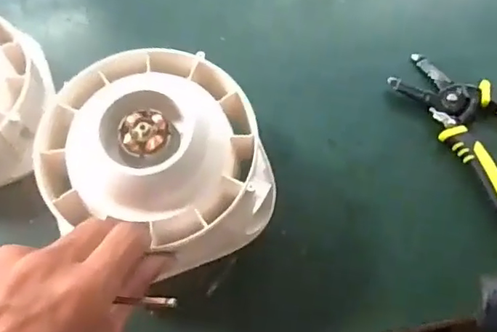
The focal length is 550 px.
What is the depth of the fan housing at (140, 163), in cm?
34.2
